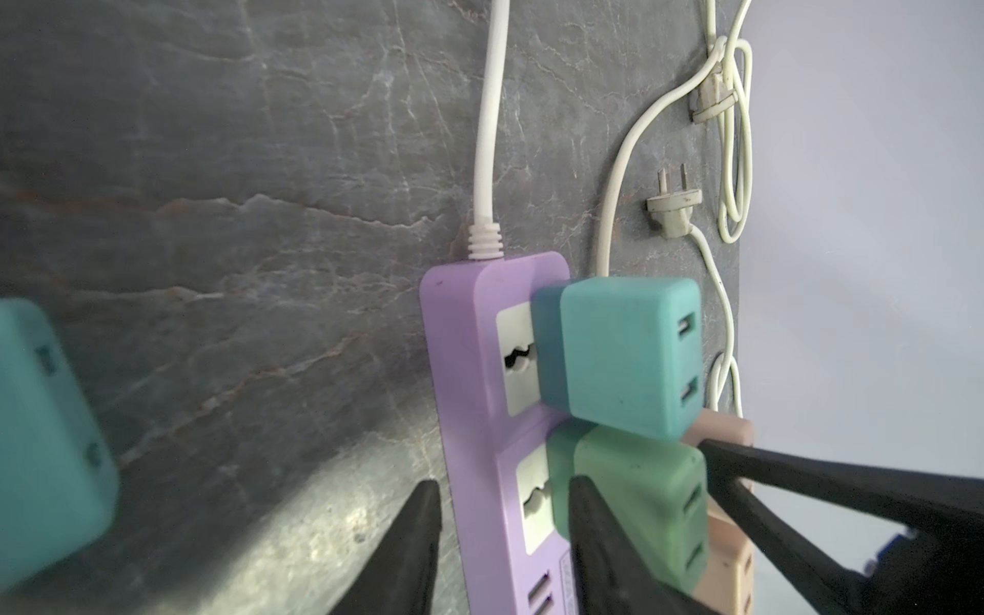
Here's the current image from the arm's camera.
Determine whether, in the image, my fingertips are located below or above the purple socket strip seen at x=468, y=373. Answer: Below.
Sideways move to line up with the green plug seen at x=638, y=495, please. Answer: Right 4.1 cm.
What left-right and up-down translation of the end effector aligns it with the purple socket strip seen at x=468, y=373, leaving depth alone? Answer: Left 0.8 cm / up 1.9 cm.
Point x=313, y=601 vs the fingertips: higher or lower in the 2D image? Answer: Lower.
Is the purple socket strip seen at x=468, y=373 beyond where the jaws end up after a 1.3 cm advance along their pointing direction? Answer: Yep.
